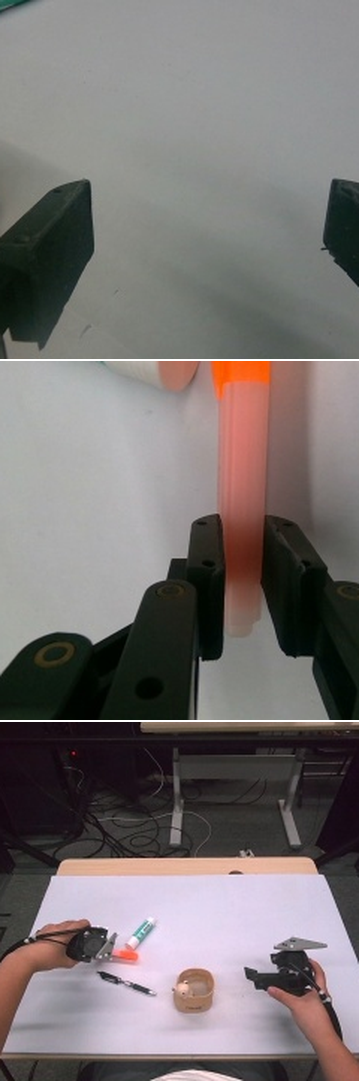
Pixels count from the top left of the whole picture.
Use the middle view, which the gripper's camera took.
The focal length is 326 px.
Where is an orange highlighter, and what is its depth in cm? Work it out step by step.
Pixel: (242, 474)
Endpoints: (219, 498), (265, 498)
Apparent size = 265 - 219 = 46 px
Actual size: about 1.3 cm
Depth = focal length * actual size / apparent size = 326 * 1.3 / 46 = 9.2 cm
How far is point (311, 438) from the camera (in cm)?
11.0
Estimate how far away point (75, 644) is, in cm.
6.1
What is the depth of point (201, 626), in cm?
8.1
